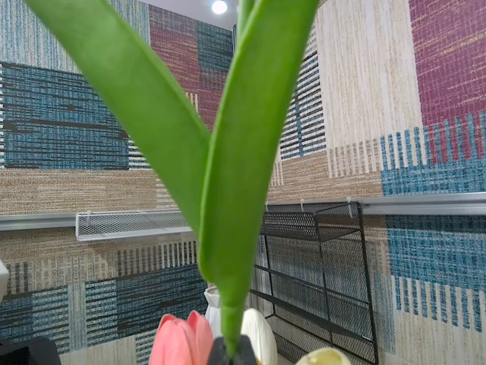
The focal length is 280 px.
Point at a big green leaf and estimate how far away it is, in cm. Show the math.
Position in the image: (125, 72)
Endpoints: (95, 89), (150, 48)
Span in pixels = √((150 - 95)² + (89 - 48)²) = 69 px
Physical span ≈ 1.7 cm
Distance from the camera = focal length × physical span / span in pixels = 280 × 1.7 / 69 = 6.9 cm
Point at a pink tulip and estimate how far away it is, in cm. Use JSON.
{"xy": [183, 340], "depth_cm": 14.0}
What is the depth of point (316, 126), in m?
0.668
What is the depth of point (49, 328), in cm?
62.6
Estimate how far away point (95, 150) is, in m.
0.690
